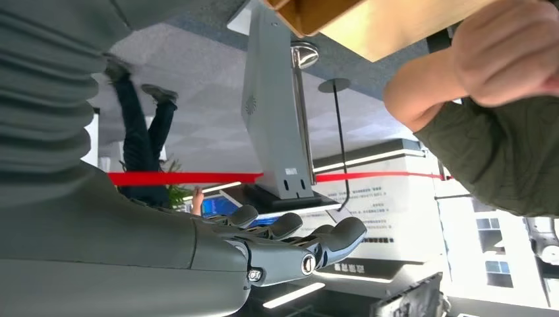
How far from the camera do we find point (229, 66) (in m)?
2.25

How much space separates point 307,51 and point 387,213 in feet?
16.38

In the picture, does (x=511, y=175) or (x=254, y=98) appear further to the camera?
(x=254, y=98)

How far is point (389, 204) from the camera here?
6207 millimetres

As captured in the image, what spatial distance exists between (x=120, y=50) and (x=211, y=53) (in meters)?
0.57

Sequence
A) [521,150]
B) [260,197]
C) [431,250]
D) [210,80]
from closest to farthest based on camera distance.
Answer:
1. [521,150]
2. [260,197]
3. [210,80]
4. [431,250]

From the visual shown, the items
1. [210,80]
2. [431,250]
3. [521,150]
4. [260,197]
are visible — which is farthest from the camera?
[431,250]

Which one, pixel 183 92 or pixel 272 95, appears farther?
pixel 183 92

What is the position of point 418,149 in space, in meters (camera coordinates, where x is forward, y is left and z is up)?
(6.123, -2.899, 0.153)

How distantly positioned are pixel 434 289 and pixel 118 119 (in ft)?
13.16

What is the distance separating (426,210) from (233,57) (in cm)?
530.7

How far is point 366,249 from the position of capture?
6.58 metres

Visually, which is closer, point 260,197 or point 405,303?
point 260,197

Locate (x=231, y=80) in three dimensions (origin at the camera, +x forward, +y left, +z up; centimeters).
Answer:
(250.0, 41.2, 64.4)

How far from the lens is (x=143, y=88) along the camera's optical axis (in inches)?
96.34

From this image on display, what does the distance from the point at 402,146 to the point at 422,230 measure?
5.574 ft

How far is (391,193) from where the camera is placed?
617.9cm

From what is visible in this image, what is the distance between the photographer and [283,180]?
54.56 inches

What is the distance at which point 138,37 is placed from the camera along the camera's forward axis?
176.0 cm

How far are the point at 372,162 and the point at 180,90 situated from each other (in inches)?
187.22

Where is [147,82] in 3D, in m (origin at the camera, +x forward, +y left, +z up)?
(2.349, 1.052, 0.597)

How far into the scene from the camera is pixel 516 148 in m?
0.56

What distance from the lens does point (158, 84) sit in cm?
242.1
